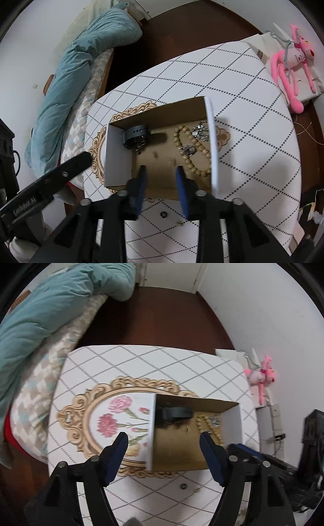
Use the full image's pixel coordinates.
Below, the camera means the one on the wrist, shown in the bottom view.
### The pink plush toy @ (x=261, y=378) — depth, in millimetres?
603 mm

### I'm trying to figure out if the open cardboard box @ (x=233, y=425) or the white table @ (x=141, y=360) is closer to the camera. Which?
the open cardboard box

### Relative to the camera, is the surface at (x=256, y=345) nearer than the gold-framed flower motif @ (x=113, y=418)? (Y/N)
N

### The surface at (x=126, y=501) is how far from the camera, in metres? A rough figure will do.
0.18 m

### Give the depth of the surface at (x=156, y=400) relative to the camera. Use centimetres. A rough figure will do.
21 cm

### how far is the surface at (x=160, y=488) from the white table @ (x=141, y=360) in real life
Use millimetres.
294 mm

